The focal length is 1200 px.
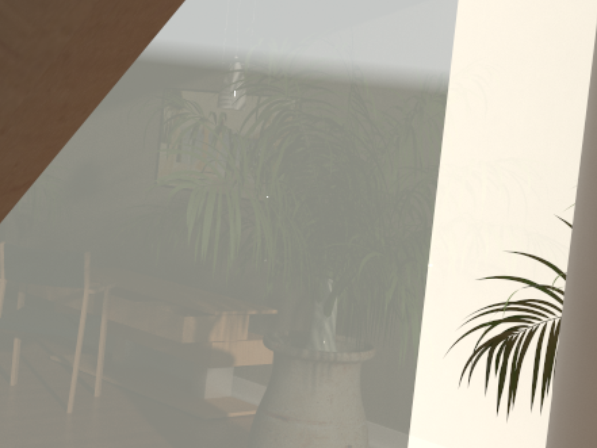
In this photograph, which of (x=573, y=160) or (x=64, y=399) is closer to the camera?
(x=64, y=399)

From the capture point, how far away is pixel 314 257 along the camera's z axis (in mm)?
3484

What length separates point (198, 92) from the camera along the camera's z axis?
3.13 m

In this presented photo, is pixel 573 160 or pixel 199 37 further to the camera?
pixel 573 160

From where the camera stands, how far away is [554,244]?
428cm

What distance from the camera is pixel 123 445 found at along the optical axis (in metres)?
3.11

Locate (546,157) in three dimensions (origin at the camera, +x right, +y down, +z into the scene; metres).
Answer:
(0.87, -0.23, 4.18)

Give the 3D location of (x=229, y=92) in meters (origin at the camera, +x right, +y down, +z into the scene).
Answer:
(-0.18, -0.35, 3.20)

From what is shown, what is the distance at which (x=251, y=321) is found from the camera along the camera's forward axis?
335cm

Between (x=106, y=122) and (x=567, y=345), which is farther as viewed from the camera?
(x=106, y=122)

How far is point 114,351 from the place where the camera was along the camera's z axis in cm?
305

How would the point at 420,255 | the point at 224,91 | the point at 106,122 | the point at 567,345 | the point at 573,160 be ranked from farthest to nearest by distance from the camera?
the point at 573,160 > the point at 420,255 > the point at 224,91 > the point at 106,122 > the point at 567,345

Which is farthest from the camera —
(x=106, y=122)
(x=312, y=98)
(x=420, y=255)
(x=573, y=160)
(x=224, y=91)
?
(x=573, y=160)

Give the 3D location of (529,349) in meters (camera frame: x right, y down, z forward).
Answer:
(0.82, 0.45, 4.26)

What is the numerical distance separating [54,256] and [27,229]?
0.10m

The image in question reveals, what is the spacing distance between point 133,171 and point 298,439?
3.31 ft

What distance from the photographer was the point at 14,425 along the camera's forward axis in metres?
2.88

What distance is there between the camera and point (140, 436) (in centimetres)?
314

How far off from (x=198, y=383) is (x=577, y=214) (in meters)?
1.88

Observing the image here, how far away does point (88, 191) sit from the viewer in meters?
2.94

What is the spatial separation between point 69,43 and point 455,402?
3.89 meters

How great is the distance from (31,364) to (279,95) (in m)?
1.00

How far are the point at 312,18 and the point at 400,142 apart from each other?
0.53 m
